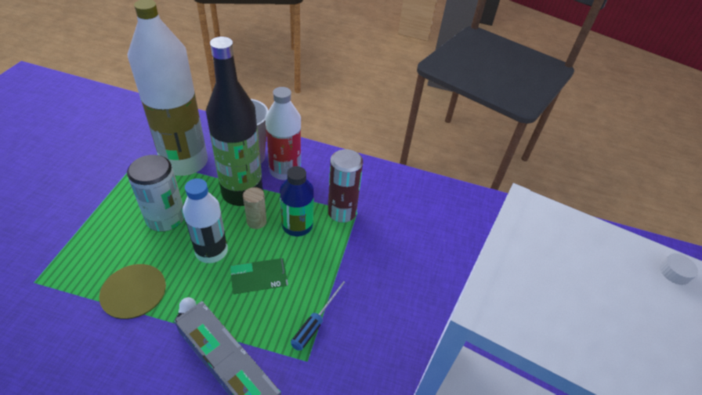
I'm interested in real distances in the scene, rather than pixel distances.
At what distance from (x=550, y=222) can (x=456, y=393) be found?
1.058ft

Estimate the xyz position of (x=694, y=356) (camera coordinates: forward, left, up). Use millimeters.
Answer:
(349, -253, -118)

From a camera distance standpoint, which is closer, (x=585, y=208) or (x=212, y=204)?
(x=212, y=204)

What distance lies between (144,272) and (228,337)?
198mm

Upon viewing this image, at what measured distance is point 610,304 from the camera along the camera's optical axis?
1.228ft

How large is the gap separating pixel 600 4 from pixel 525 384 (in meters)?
1.35

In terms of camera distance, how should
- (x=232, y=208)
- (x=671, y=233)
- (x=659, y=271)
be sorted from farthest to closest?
1. (x=671, y=233)
2. (x=232, y=208)
3. (x=659, y=271)

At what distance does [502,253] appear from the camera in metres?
0.40

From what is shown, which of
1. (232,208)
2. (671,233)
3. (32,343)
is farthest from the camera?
(671,233)

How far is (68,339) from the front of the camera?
665mm

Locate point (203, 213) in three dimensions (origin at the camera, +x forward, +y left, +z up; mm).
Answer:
(685, 214, -23)

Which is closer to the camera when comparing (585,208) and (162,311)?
(162,311)

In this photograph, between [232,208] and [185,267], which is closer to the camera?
[185,267]

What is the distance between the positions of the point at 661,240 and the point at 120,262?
948 millimetres

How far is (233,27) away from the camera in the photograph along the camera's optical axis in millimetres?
2590

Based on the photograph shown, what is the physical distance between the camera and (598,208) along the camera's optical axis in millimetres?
1868

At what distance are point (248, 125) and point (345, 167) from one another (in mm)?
164

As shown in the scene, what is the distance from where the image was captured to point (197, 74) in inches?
89.45

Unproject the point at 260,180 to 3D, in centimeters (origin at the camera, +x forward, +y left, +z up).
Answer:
(84.7, 16.2, 3.0)

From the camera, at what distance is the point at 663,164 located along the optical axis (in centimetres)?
208.2

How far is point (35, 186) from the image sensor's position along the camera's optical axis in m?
0.85

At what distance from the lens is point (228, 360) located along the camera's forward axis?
0.62 meters

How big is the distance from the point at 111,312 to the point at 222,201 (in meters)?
0.26
